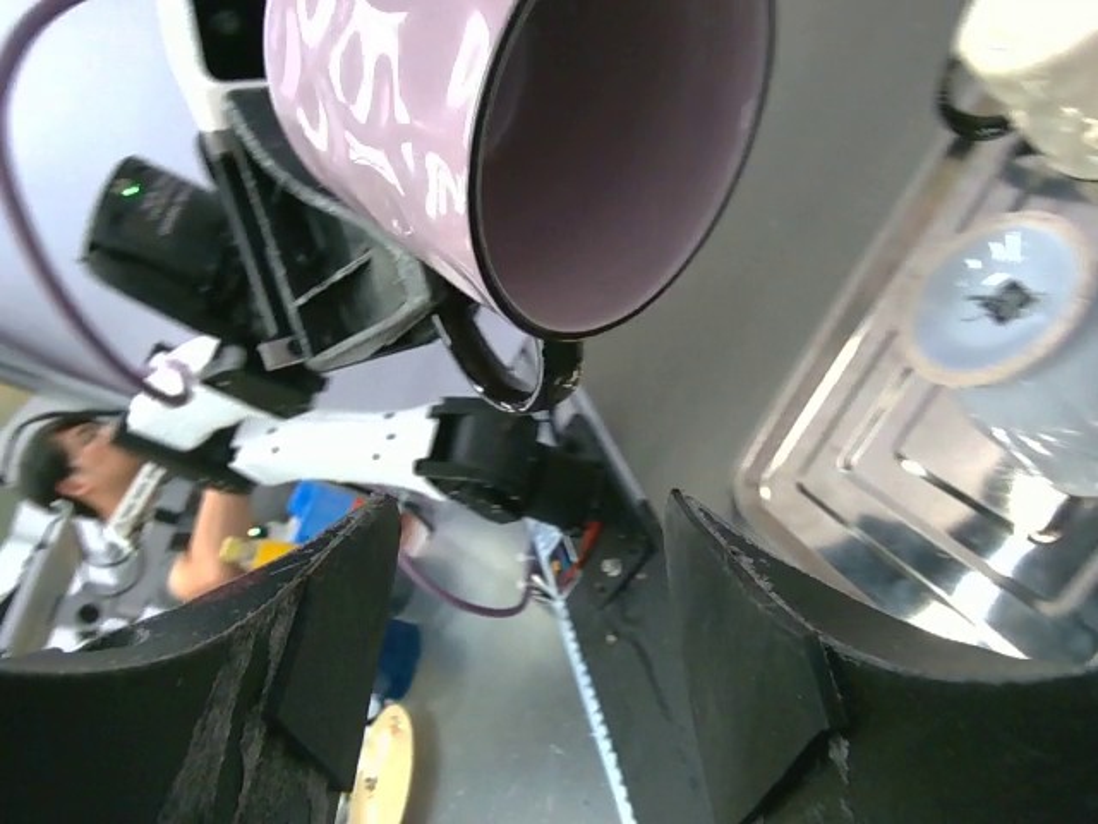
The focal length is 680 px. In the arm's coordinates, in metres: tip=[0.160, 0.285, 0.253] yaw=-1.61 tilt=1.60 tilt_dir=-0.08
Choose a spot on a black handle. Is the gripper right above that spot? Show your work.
Black handle: pixel (489, 376)
Going straight down, the gripper lands at: (1060, 717)
Gap right in the image ≈ -0.017 m
Gap up in the image ≈ 0.053 m
Image right, in the arm's axes = (cos(yaw), sin(yaw)) = (cos(-1.61), sin(-1.61)) = (-0.039, -0.999)
Image up, in the arm's axes = (-sin(yaw), cos(yaw)) = (0.999, -0.039)
Move = gap right × image right + gap up × image up = -0.017 × (-0.039, -0.999) + 0.053 × (0.999, -0.039) = (0.054, 0.015) m
New position = tip + move = (0.160, 0.285) + (0.054, 0.015) = (0.214, 0.300) m
Length of the move = √(0.054² + 0.015²) = 0.056 m
Lined up (within 0.02 m)? 0.056 ≥ 0.02, so no
